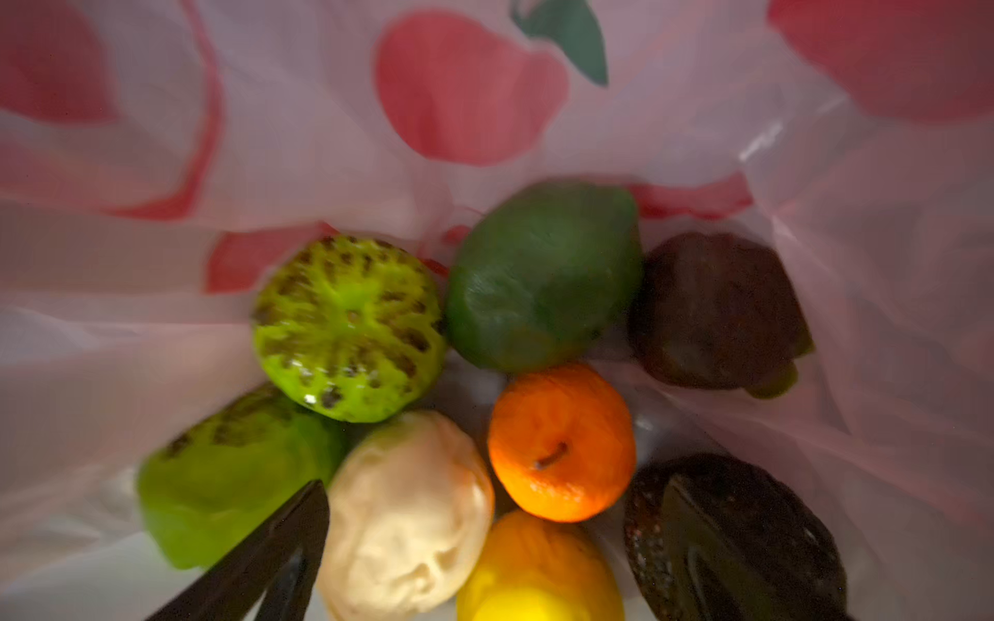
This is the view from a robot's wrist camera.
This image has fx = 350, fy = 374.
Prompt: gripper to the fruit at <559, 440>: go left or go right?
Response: Right, that's it.

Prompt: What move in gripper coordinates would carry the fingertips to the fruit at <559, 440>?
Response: It's 2.8 cm right, 2.0 cm down and 3.8 cm forward.

